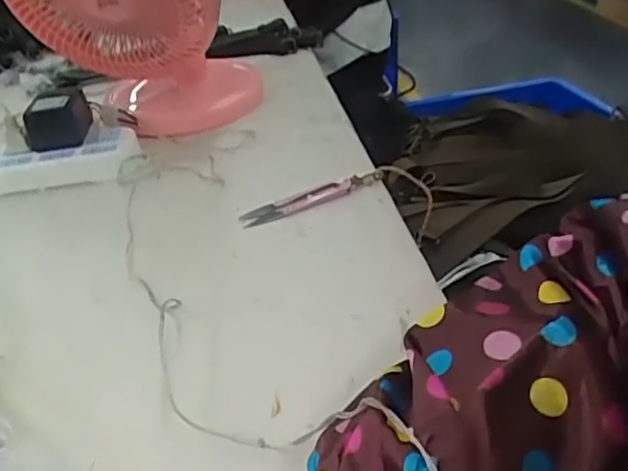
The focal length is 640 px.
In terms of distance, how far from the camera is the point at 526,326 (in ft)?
1.00

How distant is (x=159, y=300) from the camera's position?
477 millimetres

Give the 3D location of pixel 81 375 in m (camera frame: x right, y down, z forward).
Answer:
(-0.161, 0.097, 0.441)

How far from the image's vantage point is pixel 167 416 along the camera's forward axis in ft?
1.19

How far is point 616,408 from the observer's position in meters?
0.29

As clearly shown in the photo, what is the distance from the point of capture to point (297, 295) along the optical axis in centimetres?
46.7

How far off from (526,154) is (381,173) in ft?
1.67

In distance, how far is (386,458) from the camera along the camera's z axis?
257mm

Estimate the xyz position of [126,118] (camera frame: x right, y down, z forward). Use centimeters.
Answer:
(-20.9, -13.1, 71.1)

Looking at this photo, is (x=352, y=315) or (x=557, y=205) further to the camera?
(x=557, y=205)

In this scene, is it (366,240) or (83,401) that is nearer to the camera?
(83,401)

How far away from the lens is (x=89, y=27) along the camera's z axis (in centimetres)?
68.2

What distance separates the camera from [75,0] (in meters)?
0.65

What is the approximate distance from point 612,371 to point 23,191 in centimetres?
55.0

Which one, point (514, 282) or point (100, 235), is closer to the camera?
point (514, 282)

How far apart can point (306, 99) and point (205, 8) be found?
0.471 ft

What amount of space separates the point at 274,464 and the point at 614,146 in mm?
900

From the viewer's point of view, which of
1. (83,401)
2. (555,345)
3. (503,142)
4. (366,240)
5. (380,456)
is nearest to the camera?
(380,456)

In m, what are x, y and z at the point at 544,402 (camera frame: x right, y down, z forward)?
(0.104, 0.075, 0.286)

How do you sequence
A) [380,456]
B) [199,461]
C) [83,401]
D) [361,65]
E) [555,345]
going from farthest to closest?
[361,65] > [83,401] > [199,461] > [555,345] > [380,456]

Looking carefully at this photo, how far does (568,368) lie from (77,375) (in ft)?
1.05

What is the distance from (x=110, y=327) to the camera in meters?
0.48

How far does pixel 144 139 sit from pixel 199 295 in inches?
11.19
